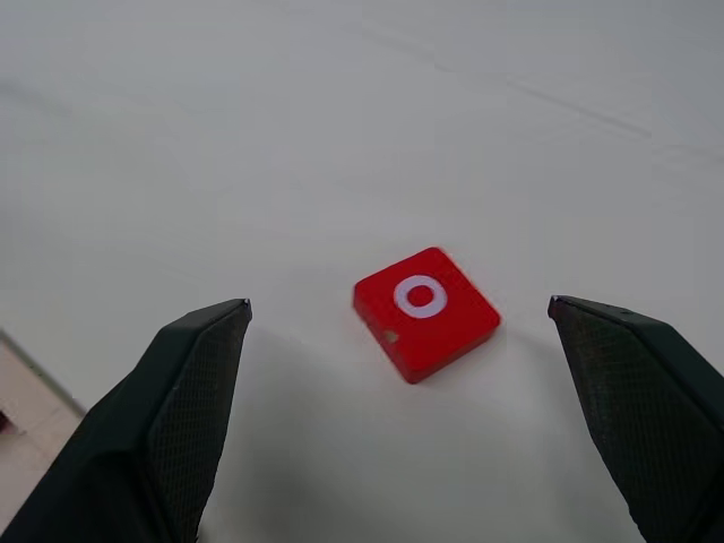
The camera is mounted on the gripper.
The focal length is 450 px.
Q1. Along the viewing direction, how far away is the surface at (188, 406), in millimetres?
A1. 66 mm

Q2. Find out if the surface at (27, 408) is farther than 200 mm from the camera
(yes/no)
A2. No

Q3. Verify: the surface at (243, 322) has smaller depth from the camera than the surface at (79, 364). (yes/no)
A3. Yes

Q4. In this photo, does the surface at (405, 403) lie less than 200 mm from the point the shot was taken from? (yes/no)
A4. Yes

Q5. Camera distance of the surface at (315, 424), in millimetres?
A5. 109 mm

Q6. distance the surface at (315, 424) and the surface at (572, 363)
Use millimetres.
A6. 61 mm

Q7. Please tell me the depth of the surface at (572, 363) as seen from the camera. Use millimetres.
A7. 94 mm

